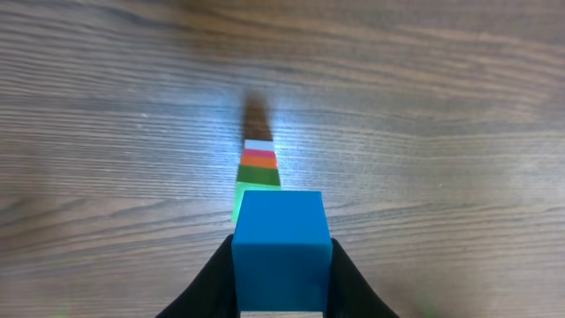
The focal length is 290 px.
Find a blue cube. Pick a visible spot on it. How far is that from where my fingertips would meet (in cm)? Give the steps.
Where the fingertips would meet: pixel (282, 251), depth ≈ 9.9 cm
Blue cube: pixel (281, 243), depth ≈ 7.5 cm
Ahead = object depth - fingertip depth = 7.5 - 9.9 = -2.4 cm
Right of the fingertips ≈ 0.0 cm
Down from the fingertips ≈ -0.9 cm
Distance = √(ahead² + right² + down²) = √((-2.4)² + 0.0² + (-0.9)²) = 2.6 cm
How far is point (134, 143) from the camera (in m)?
0.250
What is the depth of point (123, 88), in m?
0.233
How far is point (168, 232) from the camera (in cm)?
28.4
